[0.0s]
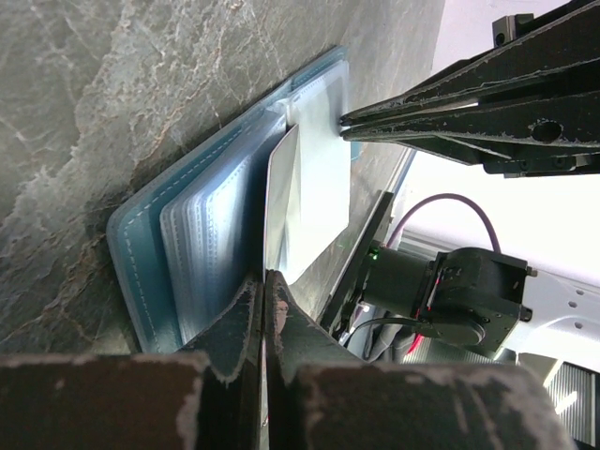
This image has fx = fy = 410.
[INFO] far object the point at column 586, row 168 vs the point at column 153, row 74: The point at column 586, row 168.
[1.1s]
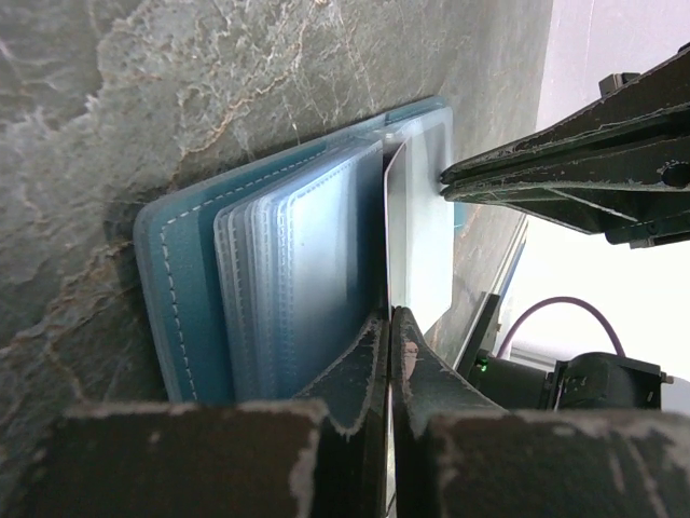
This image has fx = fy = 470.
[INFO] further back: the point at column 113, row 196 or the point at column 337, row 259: The point at column 337, row 259.
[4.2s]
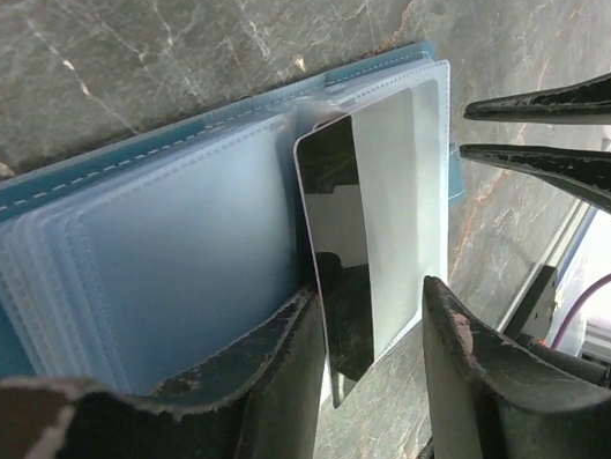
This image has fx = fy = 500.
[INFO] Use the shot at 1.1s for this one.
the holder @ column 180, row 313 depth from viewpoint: 9.0cm.
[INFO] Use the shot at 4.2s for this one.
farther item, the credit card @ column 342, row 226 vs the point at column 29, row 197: The credit card @ column 342, row 226.
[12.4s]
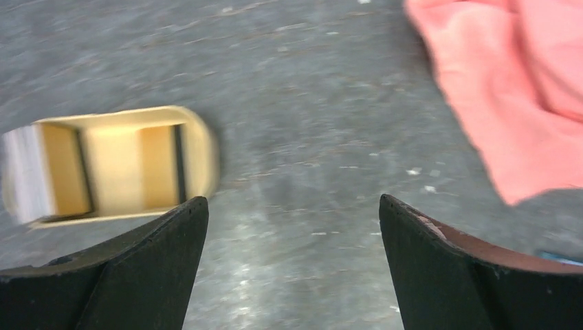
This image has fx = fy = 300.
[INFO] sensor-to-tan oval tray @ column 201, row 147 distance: 31.1cm.
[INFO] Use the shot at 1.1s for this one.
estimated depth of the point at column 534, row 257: 64.6cm.
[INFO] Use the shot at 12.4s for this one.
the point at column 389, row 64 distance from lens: 33.1cm.
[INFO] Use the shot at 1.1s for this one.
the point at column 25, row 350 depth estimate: 7.2cm.
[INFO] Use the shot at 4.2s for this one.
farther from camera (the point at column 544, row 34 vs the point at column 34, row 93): The point at column 544, row 34.
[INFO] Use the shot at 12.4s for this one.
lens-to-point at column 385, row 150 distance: 32.0cm.
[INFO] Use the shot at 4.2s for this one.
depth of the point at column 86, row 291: 8.8cm.
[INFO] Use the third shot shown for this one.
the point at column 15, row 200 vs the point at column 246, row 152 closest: The point at column 15, row 200.
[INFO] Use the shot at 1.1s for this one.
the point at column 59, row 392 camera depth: 7.8cm.
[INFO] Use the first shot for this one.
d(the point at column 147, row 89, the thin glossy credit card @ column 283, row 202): 7.8cm.
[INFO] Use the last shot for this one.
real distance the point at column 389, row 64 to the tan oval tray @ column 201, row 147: 22.6cm.
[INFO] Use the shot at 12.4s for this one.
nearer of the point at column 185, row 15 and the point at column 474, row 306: The point at column 474, row 306.
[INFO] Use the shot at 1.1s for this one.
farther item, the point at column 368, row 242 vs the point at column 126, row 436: The point at column 368, row 242.
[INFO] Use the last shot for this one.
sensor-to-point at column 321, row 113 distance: 32.5cm.
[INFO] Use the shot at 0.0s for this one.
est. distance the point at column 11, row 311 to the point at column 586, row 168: 21.6cm.
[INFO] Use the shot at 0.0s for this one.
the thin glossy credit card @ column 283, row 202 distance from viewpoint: 16.2cm.
